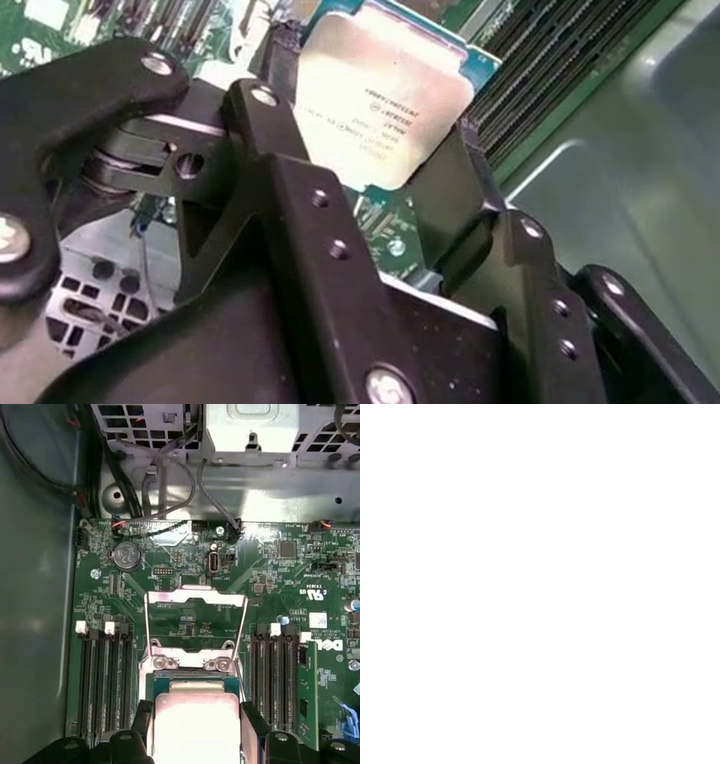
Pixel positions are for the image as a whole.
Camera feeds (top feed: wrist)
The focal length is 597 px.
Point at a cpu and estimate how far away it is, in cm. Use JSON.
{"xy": [389, 89], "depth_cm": 14.4}
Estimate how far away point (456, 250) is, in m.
0.131
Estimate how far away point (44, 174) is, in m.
0.076
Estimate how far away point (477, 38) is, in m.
0.208
